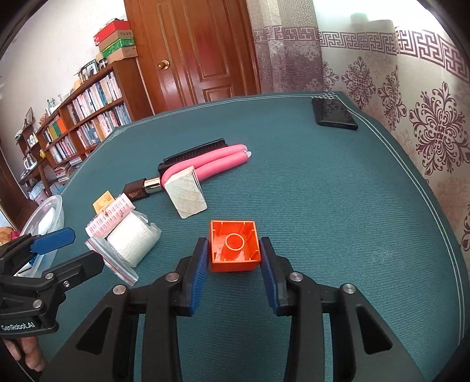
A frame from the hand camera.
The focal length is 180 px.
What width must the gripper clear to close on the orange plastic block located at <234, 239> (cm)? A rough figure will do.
3 cm
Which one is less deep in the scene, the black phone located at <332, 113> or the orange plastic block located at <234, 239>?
The orange plastic block
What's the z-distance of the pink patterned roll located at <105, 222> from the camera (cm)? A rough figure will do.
17 cm
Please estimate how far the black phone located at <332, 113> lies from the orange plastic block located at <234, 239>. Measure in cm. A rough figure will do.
32 cm
